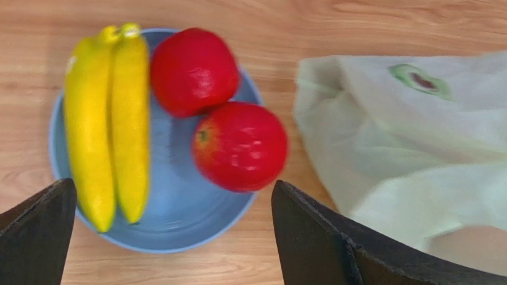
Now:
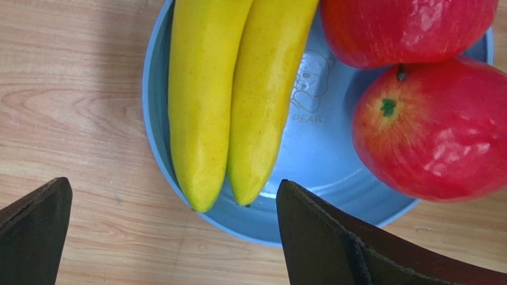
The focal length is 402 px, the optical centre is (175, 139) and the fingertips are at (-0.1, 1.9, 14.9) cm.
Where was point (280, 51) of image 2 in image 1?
[133, 114]
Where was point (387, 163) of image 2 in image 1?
[211, 167]
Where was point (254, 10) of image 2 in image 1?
[110, 93]
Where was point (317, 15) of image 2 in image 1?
[151, 93]
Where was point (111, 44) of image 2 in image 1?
[27, 133]
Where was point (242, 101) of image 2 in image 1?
[117, 150]
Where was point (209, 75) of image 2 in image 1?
[91, 134]
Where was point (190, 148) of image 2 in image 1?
[87, 185]
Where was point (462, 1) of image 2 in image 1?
[216, 70]
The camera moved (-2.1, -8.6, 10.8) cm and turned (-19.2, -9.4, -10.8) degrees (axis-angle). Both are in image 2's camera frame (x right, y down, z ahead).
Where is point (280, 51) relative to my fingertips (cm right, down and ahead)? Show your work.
Match in image 1: (133, 114)
Lens distortion: small
With the camera's turn undone = (133, 114) rotated by (19.2, 9.4, 10.8) degrees = (218, -31)
Parallax in y = -31 - 51 = -82 px
Pixels from centre = -31 - 139 = -170 px
Depth = (focal length · move down - pixels from centre · move ahead) / parallax = (402 · (-8.6) - (-170) · 10.8) / (-82) = (-3457.2 - (-1836)) / (-82) = -1621.2 / (-82) = 19.8 cm
Right of the camera = (x - centre x) · depth / focal length = (280 - 175) · 19.8 / 402 = 5.2 cm
Down from the camera = (y - centre y) · depth / focal length = (51 - 139) · 19.8 / 402 = -4.3 cm
Offset = (right, down, depth) - fingertips = (5.2, -4.3, 19.8) - (-0.1, 1.9, 14.9) = (5.3, -6.2, 4.9) cm
Would the fingertips close on that exact spot? no
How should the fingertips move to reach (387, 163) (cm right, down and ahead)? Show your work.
Match in image 1: (211, 167)
Lens distortion: small
With the camera's turn undone = (211, 167) rotated by (19.2, 9.4, 10.8) degrees = (288, 42)
Parallax in y = 42 - 163 = -121 px
Pixels from centre = 42 - 139 = -97 px
Depth = (focal length · move down - pixels from centre · move ahead) / parallax = (402 · (-8.6) - (-97) · 10.8) / (-121) = (-3457.2 - (-1047.6)) / (-121) = -2409.6 / (-121) = 19.9 cm
Right of the camera = (x - centre x) · depth / focal length = (387 - 175) · 19.9 / 402 = 10.5 cm
Down from the camera = (y - centre y) · depth / focal length = (163 - 139) · 19.9 / 402 = 1.2 cm
Offset = (right, down, depth) - fingertips = (10.5, 1.2, 19.9) - (-0.1, 1.9, 14.9) = (10.6, -0.7, 5.0) cm
Would the fingertips close on that exact spot? no
